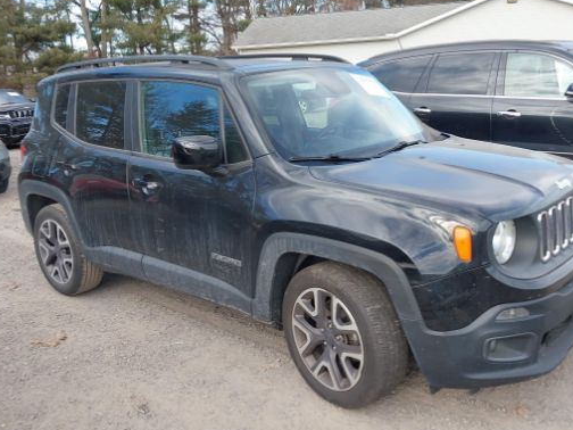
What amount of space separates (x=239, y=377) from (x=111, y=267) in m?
1.46

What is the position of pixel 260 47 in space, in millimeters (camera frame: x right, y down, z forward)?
(-1334, -8760, 31526)

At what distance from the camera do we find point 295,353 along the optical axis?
3.40 meters

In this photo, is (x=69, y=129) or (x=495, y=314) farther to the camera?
(x=69, y=129)

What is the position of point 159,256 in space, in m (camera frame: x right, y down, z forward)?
(-0.86, 0.28, 4.08)

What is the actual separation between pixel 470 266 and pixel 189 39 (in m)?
35.2

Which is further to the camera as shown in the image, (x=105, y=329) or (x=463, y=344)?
(x=105, y=329)

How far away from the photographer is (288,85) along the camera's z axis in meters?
3.83

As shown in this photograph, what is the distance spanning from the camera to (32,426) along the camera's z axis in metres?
3.29

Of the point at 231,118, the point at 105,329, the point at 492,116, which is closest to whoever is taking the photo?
the point at 231,118

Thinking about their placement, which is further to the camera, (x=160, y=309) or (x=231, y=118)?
(x=160, y=309)

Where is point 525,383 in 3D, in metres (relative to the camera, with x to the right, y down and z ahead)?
(1.34, 0.95, 3.35)

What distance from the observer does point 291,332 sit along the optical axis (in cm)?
337

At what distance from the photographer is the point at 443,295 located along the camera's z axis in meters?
2.73

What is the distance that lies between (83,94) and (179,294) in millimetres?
1730

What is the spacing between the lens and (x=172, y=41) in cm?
3482

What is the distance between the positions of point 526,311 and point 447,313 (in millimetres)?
369

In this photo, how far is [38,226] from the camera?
516 cm

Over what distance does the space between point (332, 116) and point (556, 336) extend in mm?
1824

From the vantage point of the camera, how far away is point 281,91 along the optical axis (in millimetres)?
3757

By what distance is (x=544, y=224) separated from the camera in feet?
9.65

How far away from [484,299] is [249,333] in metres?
1.92

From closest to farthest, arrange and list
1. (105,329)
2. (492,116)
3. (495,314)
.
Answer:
(495,314)
(105,329)
(492,116)
